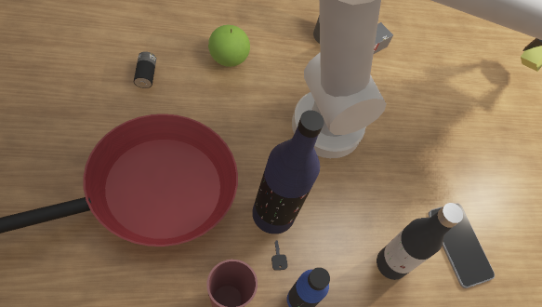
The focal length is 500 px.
Depth reading at the bottle located at (417, 242)? In millimeters, please.
722

Please tell me whether the pan located at (144, 184) or the cube located at (535, 58) is farther from the camera.
cube

Which one is more distant from the lens: the spot at (534, 159) or the spot at (42, 298)?
spot at (534, 159)

How far does the spot at (358, 86) lie from the point of view of this shot? In millimeters, please.
791

Give me the range from the camera to the spot at (464, 9). In millimeters, please.
645

Is the spot at (520, 43) further away from the camera than the spot at (116, 222)?
Yes

Find the depth of the spot at (152, 125). In millimeters, please.
891

What distance is there between the cube located at (535, 58) and the bottle located at (417, 242)? In millimeters, please.
577

